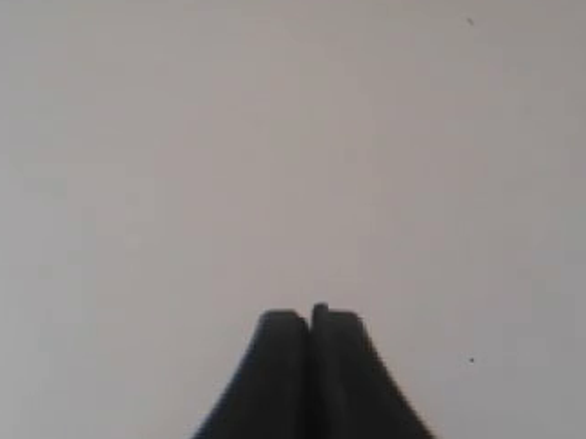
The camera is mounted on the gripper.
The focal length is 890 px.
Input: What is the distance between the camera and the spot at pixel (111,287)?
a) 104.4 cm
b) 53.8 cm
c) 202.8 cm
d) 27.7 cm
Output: d
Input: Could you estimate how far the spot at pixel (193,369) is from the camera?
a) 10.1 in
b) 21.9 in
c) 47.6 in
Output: a
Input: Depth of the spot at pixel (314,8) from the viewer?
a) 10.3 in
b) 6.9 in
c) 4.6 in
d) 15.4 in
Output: d
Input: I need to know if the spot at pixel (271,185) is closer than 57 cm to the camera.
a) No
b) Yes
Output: b
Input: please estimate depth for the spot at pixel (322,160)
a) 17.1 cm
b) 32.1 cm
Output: b
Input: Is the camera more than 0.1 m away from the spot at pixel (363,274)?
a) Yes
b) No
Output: a
